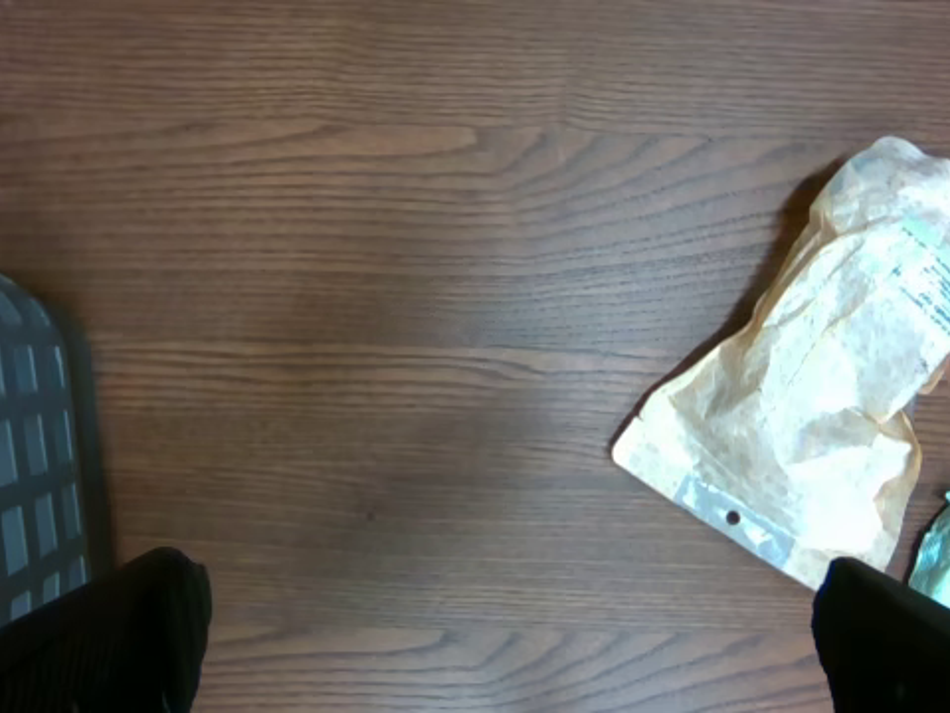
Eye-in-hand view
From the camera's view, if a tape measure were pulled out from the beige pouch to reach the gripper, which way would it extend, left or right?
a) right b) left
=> b) left
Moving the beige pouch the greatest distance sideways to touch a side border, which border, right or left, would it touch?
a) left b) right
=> a) left
